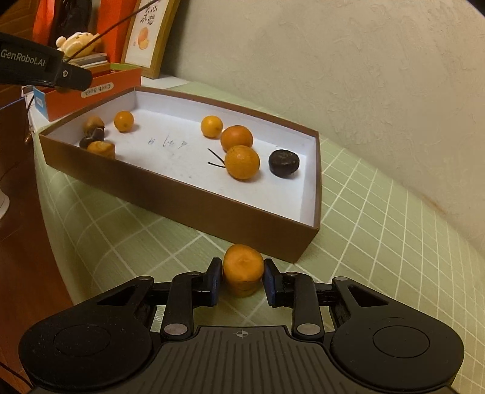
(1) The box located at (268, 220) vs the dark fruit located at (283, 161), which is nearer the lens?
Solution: The box
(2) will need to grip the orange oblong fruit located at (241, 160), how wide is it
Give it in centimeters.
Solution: ~3.9 centimeters
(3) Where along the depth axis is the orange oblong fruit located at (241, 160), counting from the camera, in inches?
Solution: ~9.4 inches
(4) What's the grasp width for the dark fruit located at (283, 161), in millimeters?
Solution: ~38 millimeters
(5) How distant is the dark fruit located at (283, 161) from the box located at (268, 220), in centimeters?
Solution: ~12.6 centimeters
